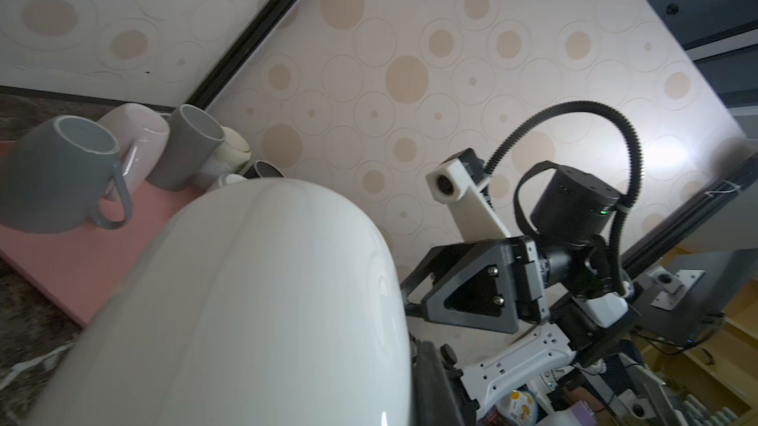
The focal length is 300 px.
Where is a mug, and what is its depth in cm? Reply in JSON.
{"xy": [53, 200], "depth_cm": 30.0}
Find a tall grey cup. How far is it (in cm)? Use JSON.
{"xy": [196, 134], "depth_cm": 45.7}
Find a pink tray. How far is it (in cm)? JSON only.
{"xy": [76, 264], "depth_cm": 31.6}
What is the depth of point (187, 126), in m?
0.45
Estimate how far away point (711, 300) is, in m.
0.58
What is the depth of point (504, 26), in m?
0.69
